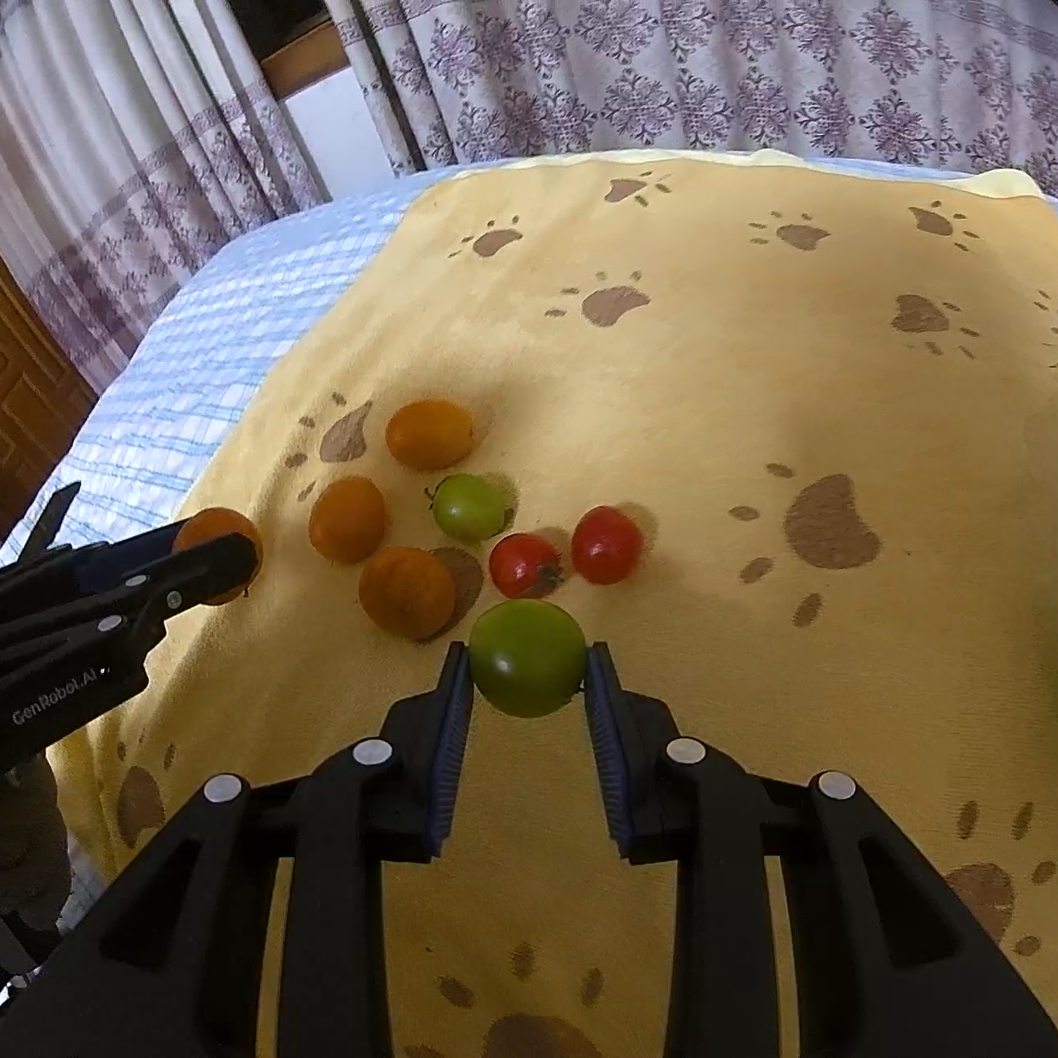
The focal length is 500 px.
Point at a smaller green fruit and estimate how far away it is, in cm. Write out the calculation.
Pixel: (469, 504)
Endpoints: (432, 508), (506, 508)
Size in pixels = 506 - 432 = 74 px
Real size ≈ 3.2 cm
Distance from the camera = focal length × real size / size in pixels = 500 × 3.2 / 74 = 21.6 cm
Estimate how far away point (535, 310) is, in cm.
29.0
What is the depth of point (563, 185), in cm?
37.6
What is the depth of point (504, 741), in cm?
16.5
